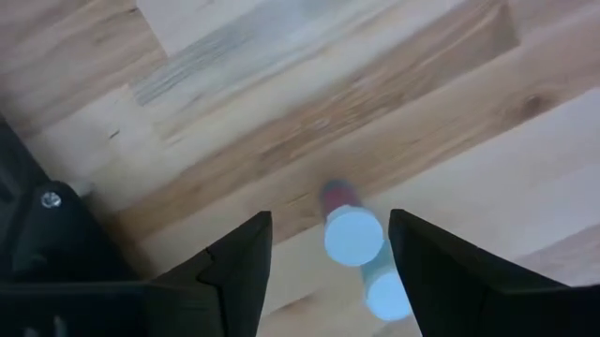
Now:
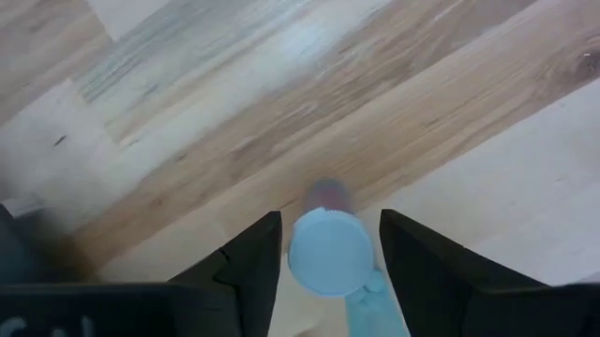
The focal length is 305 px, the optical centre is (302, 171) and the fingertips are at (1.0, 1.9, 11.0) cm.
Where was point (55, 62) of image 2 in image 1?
[116, 69]
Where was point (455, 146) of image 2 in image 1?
[432, 159]
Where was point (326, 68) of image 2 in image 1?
[338, 94]
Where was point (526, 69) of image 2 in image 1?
[487, 106]
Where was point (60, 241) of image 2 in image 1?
[107, 219]
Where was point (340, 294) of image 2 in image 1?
[357, 264]
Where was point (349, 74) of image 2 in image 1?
[356, 100]
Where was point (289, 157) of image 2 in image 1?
[305, 160]
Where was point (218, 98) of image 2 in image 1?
[252, 110]
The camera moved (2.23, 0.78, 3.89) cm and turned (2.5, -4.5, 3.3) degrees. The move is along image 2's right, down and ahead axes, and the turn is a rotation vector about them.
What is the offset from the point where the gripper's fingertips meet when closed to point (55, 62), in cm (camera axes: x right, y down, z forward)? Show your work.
Match in image 1: (116, 69)
Lens distortion: small
With the camera's turn undone = (116, 69) rotated by (-2.5, 4.5, -3.3) degrees = (145, 97)
Disparity in x = 145 − 55 = 90 px
Pixels from centre = 145 − 302 = -157 px
Depth = (focal length × move right − pixels from centre × move ahead) ÷ disparity = (305 × 2.23 − (-157) × 3.89) ÷ 90 = (680.15 − (-610.73)) ÷ 90 = 1290.88 ÷ 90 = 14.3 cm
Right of the camera ≈ -11.8 cm
Down from the camera ≈ -5.2 cm
Offset = (right, down, depth) − fingertips = (-11.8, -5.2, 14.3) − (1.0, 1.9, 11.0) = (-12.8, -7.1, 3.3) cm
Between the fingers? no
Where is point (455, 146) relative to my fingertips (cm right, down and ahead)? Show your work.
Match in image 1: (432, 159)
Lens distortion: small
With the camera's turn undone = (432, 159) rotated by (-2.5, 4.5, -3.3) degrees = (461, 164)
Disparity in y = 164 − 146 = 18 px
Pixels from centre = 164 − 171 = -7 px
Depth = (focal length × move down − pixels from centre × move ahead) ÷ disparity = (305 × 0.78 − (-7) × 3.89) ÷ 18 = (237.9 − (-27.23)) ÷ 18 = 265.13 ÷ 18 = 14.7 cm
Right of the camera = (x − centre x) × depth ÷ focal length = (455 − 302) × 14.7 ÷ 305 = 7.4 cm
Down from the camera = (y − centre y) × depth ÷ focal length = (146 − 171) × 14.7 ÷ 305 = -1.2 cm
Offset = (right, down, depth) − fingertips = (7.4, -1.2, 14.7) − (1.0, 1.9, 11.0) = (6.4, -3.1, 3.7) cm
Between the fingers? no
